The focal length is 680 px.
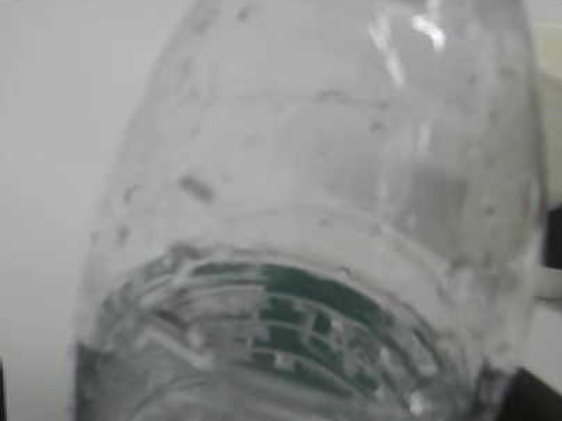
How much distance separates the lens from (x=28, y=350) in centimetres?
20.9

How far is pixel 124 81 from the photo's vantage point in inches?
15.12

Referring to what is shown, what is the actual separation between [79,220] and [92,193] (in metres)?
0.02

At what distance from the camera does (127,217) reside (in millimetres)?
272

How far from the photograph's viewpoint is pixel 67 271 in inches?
9.55

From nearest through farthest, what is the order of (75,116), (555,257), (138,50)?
(555,257) → (75,116) → (138,50)

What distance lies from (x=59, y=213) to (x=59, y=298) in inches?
2.00

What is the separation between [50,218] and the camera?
0.27 metres

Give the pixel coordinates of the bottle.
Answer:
(317,257)

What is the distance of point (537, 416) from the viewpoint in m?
0.10

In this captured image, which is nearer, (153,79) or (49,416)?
(49,416)

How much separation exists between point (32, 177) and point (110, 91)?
9.8cm

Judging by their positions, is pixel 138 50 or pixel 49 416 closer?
pixel 49 416

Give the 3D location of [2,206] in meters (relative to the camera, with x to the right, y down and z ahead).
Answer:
(-0.111, -0.002, 0.267)

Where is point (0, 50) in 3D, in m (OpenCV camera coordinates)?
(-0.162, -0.093, 0.388)

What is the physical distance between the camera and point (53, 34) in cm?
42.3

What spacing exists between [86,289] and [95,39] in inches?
9.54

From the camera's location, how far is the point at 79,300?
23.1cm
